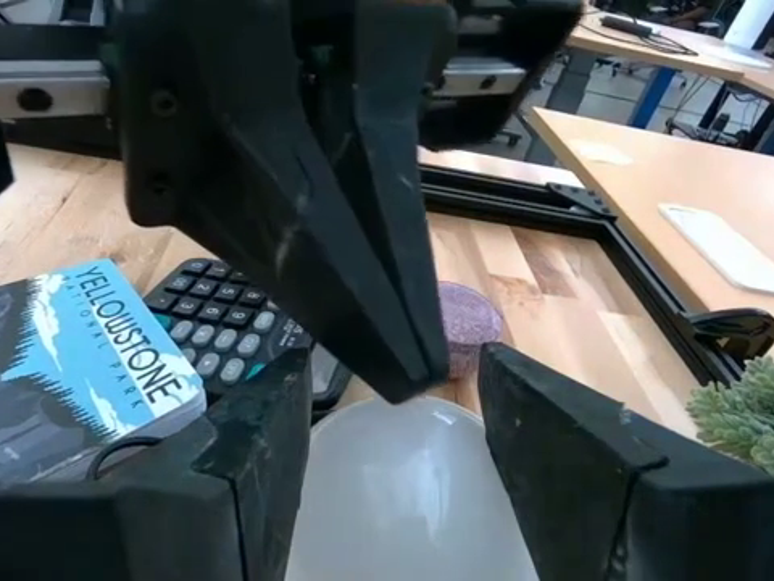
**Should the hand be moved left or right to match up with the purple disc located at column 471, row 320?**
Right.

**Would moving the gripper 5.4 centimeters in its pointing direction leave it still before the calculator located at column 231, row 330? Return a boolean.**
True

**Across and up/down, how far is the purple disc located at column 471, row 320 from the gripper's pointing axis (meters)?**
Right: 0.061 meters; down: 0.065 meters.

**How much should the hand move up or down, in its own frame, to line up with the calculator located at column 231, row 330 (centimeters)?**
Down: 5.0 centimeters.

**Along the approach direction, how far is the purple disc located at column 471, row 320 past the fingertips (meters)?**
0.180 meters.

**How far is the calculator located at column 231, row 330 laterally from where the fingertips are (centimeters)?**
Left: 6.5 centimeters.

